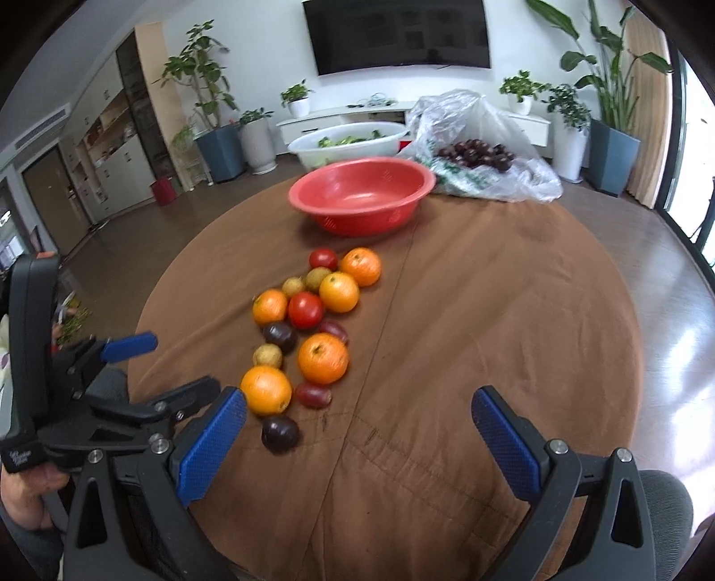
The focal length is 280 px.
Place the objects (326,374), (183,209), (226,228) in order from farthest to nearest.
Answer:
1. (183,209)
2. (226,228)
3. (326,374)

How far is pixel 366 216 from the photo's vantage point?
0.950 ft

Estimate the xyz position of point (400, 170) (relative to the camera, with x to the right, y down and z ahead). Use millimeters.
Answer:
(64, -214, 377)

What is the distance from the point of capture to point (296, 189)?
35.0cm

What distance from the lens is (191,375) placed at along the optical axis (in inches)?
9.13

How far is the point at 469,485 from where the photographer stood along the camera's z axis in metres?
0.141

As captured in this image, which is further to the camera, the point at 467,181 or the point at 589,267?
the point at 467,181

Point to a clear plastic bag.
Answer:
(483, 152)

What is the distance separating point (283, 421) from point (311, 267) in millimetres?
170

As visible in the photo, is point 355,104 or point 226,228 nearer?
point 226,228

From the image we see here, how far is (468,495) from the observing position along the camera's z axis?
0.448 ft

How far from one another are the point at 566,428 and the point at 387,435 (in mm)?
139

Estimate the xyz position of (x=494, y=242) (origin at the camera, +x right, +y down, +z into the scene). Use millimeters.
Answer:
(167, -84, 302)

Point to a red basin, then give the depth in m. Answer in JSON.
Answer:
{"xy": [362, 197], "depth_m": 0.410}

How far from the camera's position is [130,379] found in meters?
0.237

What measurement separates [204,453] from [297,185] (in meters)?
0.369

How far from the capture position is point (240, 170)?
2.201 m

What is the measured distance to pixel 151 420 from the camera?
10.0 centimetres

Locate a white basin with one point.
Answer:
(349,143)

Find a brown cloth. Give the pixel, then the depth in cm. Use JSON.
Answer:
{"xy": [492, 313], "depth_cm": 23.1}

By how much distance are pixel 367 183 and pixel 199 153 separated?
2.743 metres
